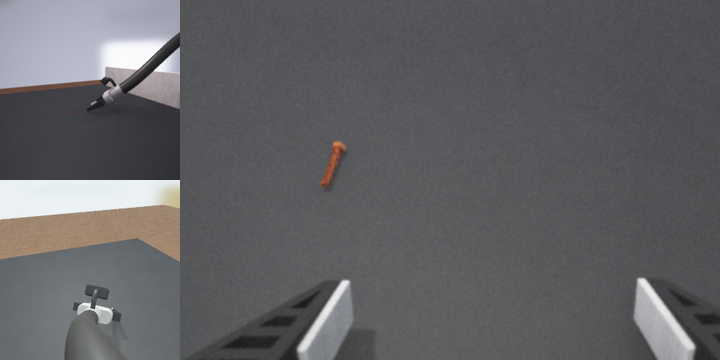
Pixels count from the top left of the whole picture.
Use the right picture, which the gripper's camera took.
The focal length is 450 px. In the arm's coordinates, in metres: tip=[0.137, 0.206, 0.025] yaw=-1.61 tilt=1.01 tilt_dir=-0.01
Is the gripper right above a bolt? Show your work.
Bolt: at (332, 165)
Spot straight below the gripper: (494, 314)
Offset right in the picture ≈ -0.063 m
Offset up in the picture ≈ 0.064 m
Picture right, in the arm's axes = (cos(yaw), sin(yaw)) = (cos(-1.61), sin(-1.61)) = (-0.039, -0.999)
Picture up, in the arm's axes = (-sin(yaw), cos(yaw)) = (0.999, -0.039)
Move = offset right × picture right + offset up × picture up = -0.063 × (-0.039, -0.999) + 0.064 × (0.999, -0.039) = (0.066, 0.060) m
New position = tip + move = (0.137, 0.206) + (0.066, 0.060) = (0.203, 0.266) m
Distance to move = √(0.066² + 0.060²) = 0.089 m
Lined up (within 0.02 m)? 0.089 ≥ 0.02, so no
